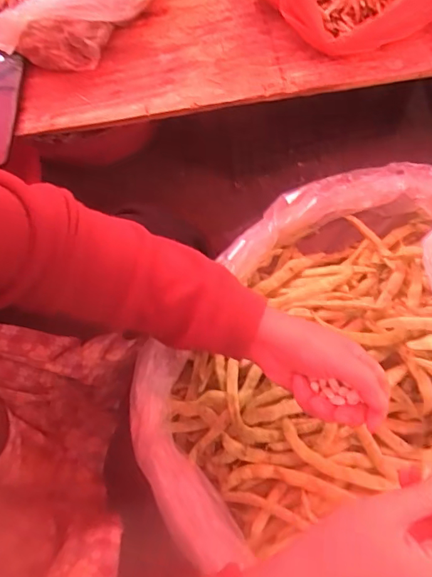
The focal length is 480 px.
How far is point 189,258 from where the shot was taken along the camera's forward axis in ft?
1.46

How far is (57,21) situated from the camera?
0.57 metres

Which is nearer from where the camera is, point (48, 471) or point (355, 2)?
point (355, 2)

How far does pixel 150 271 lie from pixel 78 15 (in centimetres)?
37.4

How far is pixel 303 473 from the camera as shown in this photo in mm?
532

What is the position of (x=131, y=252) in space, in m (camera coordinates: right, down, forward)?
(-0.075, -0.032, 0.430)

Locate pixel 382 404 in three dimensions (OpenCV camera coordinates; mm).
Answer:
(141, 97, 413)

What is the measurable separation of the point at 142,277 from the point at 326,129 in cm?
72.1

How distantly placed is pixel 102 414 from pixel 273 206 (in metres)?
0.37

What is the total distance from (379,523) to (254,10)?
0.60 meters

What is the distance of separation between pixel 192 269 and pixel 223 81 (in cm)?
28.3

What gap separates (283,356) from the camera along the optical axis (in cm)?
42.6

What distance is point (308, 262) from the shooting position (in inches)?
24.67

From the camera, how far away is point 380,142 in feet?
3.39

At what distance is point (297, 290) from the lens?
60.3 centimetres

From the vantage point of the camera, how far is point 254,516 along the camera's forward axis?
537 mm

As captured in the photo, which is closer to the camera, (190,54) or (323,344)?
(323,344)

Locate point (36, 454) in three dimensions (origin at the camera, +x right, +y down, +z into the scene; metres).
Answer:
(-0.209, 0.192, 0.598)

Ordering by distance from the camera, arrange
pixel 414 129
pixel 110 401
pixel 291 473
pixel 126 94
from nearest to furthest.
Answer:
pixel 291 473, pixel 126 94, pixel 110 401, pixel 414 129

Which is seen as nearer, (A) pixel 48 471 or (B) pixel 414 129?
(A) pixel 48 471

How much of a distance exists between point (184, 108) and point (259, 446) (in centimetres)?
40.4

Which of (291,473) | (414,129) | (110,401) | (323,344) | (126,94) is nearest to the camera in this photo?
(323,344)

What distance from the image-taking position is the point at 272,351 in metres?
0.43
